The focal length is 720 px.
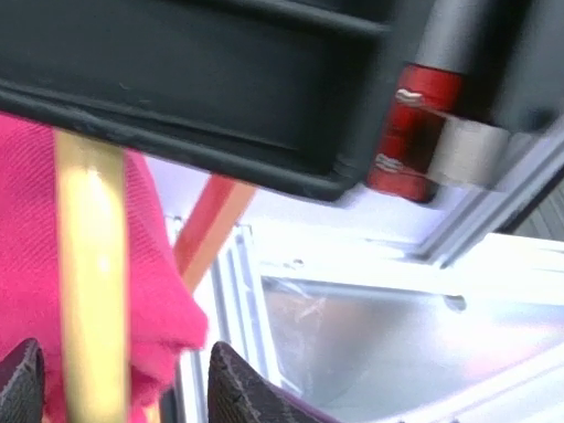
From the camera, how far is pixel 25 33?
0.102 m

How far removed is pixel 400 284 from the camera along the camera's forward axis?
0.761 meters

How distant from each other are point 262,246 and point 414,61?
2.032 ft

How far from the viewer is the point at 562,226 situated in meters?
2.438

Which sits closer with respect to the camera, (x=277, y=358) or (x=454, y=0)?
(x=454, y=0)

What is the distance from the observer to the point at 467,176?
0.110 metres

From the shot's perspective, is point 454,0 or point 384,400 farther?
point 384,400

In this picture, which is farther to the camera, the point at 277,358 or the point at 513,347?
the point at 513,347

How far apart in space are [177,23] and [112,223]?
33mm

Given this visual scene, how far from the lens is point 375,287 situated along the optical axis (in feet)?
2.451

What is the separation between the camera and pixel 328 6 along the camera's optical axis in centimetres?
10.8

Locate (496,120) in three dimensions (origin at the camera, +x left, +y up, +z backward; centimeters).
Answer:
(-2.8, 1.2, -10.6)

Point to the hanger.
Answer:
(93, 362)

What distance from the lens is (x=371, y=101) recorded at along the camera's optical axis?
10.4 cm

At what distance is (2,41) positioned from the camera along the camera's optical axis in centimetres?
10.1

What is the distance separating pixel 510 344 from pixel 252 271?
275 mm

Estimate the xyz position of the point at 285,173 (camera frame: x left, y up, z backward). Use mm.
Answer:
(0, 5, -110)
